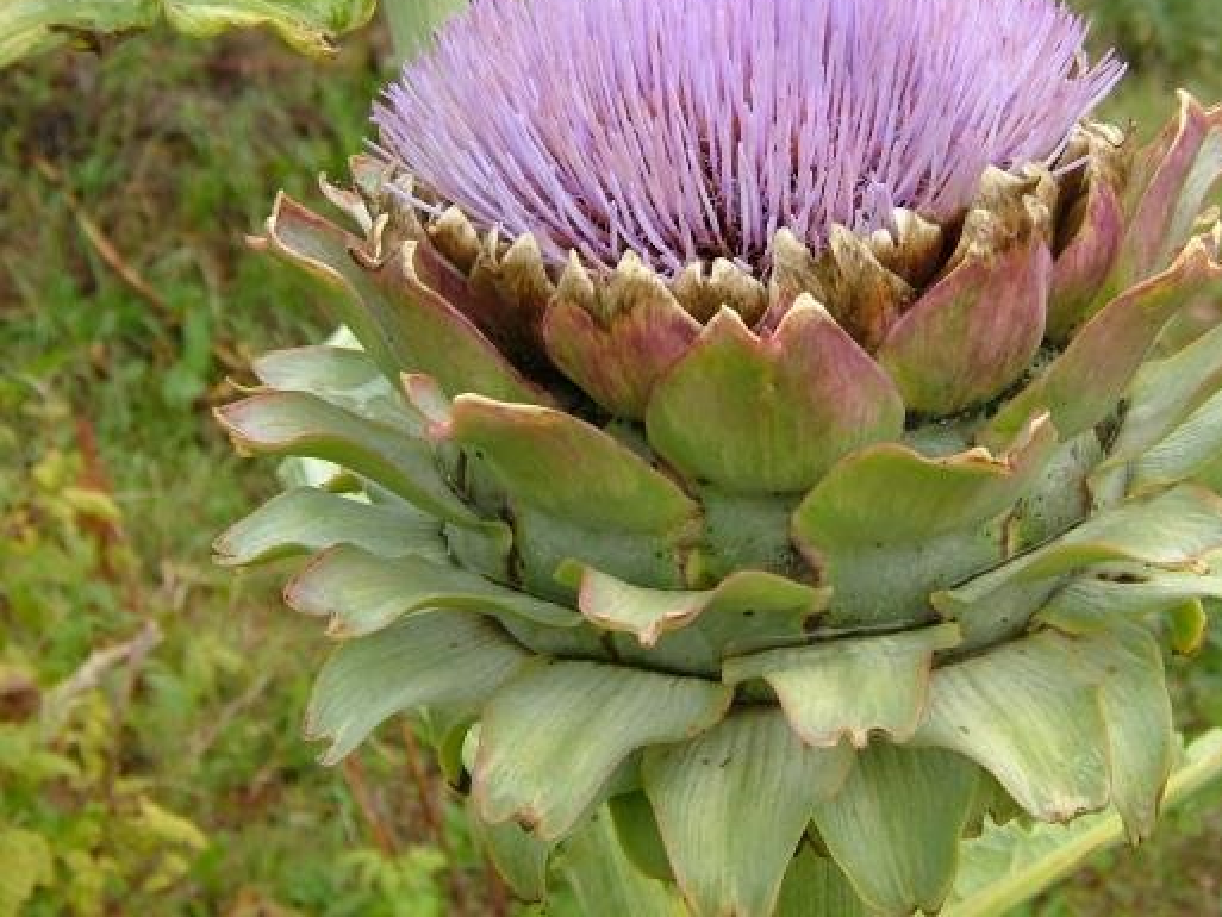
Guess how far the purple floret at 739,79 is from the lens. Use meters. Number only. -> 0.341
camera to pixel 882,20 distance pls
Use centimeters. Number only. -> 34.5
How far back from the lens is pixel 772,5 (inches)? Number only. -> 13.6
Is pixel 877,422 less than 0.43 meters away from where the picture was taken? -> yes
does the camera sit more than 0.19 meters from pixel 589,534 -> yes
